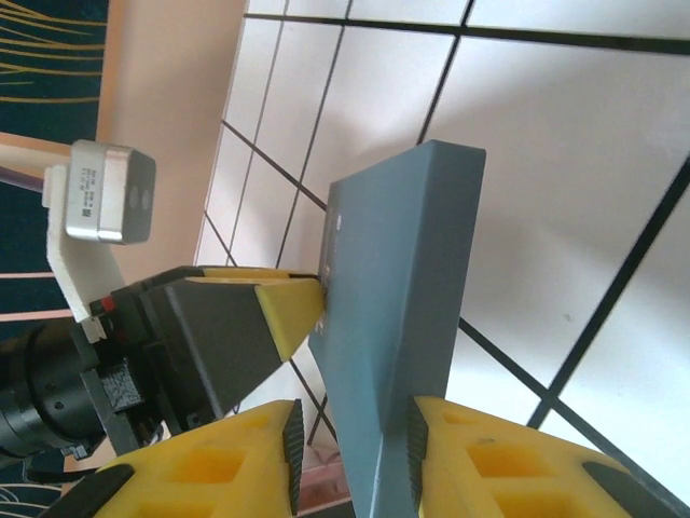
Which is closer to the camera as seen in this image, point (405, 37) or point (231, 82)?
point (405, 37)

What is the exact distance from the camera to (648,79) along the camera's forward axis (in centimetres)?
11.3

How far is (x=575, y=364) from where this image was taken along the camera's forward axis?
0.124 metres

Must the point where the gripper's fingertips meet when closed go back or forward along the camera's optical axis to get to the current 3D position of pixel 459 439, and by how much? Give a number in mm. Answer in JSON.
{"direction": "back", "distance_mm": 23}

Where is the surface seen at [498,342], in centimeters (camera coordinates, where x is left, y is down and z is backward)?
(-5.3, 2.7, -14.6)

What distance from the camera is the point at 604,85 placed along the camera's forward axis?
122 millimetres

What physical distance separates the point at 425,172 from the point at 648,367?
3.10 inches

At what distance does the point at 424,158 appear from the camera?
0.092 m

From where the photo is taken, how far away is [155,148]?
17.90 inches

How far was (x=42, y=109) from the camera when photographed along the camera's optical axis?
40.8 centimetres

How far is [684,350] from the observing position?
103 mm

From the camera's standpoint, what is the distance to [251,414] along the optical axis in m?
0.081

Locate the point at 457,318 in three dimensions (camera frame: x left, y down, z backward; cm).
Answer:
(-2.5, 1.2, -9.3)

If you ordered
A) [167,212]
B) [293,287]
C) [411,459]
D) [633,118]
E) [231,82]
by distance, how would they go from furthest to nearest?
[167,212]
[231,82]
[293,287]
[633,118]
[411,459]

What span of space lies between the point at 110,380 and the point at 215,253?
278mm

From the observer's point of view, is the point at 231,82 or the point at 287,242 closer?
the point at 287,242

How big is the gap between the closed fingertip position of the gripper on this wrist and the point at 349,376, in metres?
0.038

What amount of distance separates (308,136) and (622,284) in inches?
8.13

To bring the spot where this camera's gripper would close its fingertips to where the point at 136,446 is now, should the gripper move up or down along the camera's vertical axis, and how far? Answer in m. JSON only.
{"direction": "down", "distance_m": 0.036}

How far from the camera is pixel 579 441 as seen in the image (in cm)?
12.2

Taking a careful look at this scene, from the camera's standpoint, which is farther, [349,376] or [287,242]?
[287,242]

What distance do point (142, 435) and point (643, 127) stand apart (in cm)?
19.8

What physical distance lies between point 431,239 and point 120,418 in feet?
0.470

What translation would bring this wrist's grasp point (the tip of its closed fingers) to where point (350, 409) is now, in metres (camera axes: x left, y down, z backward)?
(0.000, 0.008, -0.031)

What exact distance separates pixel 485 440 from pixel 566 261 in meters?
0.079

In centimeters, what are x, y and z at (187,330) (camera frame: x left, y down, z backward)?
(6.2, 2.6, -16.6)

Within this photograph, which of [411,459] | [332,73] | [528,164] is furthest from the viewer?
[332,73]
